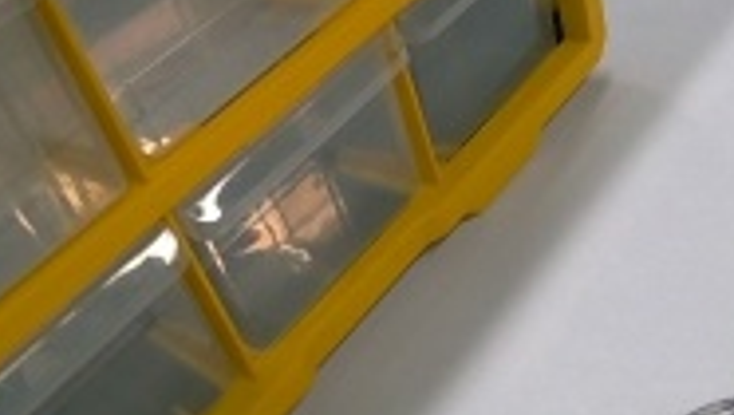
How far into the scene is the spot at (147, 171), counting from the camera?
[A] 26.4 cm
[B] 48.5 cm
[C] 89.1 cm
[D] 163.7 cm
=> [A] 26.4 cm
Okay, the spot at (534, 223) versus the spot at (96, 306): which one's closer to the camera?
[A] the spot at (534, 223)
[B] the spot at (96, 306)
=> [B] the spot at (96, 306)
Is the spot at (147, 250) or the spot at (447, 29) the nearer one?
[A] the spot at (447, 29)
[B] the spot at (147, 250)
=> [B] the spot at (147, 250)
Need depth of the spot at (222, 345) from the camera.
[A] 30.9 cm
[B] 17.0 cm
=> [A] 30.9 cm
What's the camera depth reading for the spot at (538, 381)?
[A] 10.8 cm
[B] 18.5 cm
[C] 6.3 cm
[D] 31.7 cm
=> [D] 31.7 cm
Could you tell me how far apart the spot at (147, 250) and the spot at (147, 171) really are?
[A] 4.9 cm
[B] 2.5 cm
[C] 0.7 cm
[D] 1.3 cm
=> [B] 2.5 cm
